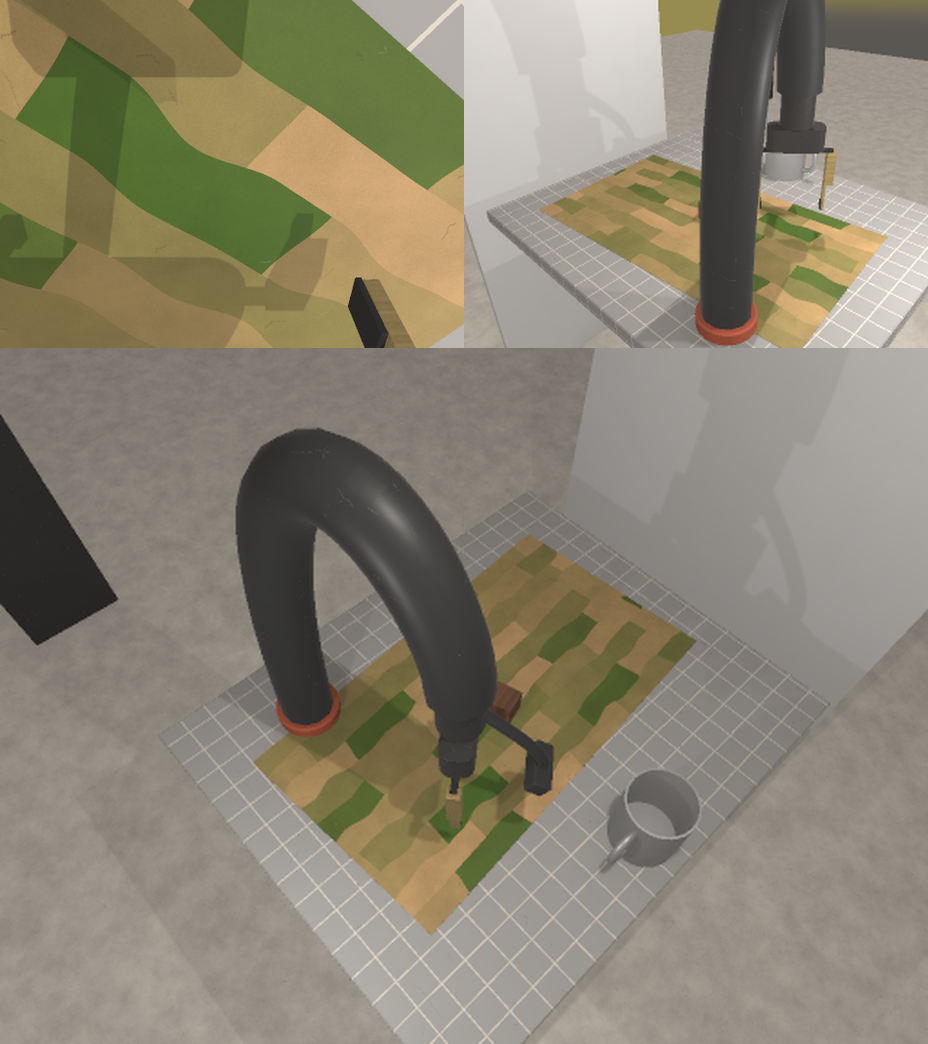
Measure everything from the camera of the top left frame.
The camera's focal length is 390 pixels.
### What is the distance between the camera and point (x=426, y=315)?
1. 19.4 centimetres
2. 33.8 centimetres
1.

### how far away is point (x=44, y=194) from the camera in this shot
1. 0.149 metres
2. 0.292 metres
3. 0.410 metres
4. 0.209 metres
1.

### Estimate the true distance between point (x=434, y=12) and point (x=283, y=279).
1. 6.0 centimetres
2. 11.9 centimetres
2.

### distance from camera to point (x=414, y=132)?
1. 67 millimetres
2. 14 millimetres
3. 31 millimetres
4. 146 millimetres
4.

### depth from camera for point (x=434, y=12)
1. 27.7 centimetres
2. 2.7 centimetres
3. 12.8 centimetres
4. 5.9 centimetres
3.

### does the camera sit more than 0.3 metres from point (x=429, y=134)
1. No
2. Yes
1.

